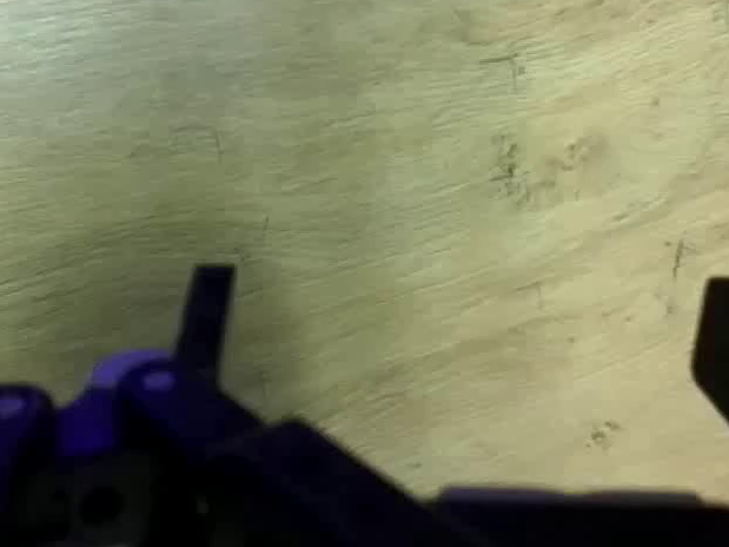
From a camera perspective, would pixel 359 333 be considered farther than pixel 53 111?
Yes

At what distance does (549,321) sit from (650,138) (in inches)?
4.48

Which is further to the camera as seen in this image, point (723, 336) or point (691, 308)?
point (691, 308)

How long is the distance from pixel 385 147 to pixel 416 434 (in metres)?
0.155

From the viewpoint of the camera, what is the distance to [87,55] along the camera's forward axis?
36.3cm

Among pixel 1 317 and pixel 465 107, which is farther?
pixel 465 107

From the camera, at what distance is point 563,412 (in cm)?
50.5

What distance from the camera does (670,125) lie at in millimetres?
486

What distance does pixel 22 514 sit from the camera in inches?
3.75

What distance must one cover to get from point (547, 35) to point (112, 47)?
0.717 feet

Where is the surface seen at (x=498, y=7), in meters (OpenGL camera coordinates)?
(0.066, 0.133, -0.431)

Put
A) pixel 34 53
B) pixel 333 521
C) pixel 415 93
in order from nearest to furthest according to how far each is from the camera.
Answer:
pixel 333 521, pixel 34 53, pixel 415 93

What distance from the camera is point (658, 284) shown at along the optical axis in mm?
510

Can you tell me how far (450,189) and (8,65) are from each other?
0.726ft

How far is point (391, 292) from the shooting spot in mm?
448

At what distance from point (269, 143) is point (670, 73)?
227mm

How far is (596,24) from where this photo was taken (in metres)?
0.453

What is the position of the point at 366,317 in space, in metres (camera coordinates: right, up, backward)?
(0.001, -0.022, -0.445)

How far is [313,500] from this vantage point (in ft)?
0.286

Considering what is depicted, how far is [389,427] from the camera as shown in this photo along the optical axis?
46.5 centimetres

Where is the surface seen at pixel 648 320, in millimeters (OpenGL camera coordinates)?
(161, -26, -513)

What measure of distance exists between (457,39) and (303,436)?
35.9 cm

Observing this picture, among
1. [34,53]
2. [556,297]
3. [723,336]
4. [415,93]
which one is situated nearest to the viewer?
[723,336]
